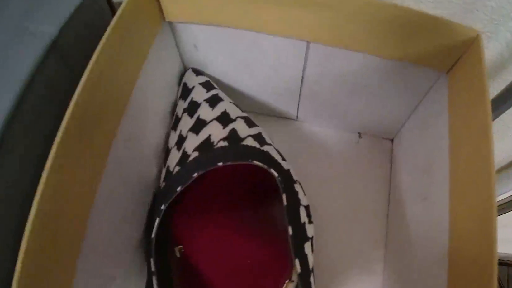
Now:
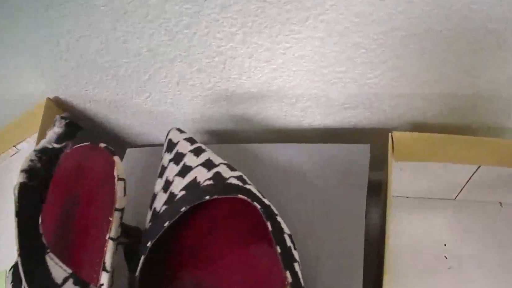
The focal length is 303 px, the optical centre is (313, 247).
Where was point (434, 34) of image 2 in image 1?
out of view
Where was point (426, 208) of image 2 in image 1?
hidden
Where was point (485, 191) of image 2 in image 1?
[334, 106]
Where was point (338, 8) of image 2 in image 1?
out of view
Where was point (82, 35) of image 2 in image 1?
out of view
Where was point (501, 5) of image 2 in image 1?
out of view
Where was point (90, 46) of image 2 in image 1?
out of view
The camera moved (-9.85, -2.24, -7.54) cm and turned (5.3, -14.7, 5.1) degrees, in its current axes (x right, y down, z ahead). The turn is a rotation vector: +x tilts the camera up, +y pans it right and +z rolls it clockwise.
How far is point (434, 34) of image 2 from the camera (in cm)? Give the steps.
In image 1: out of view, so can't triangulate
Estimated depth ≈ 17.4 cm
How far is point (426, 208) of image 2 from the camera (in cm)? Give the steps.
In image 1: hidden, so can't triangulate
Estimated depth ≈ 27.9 cm
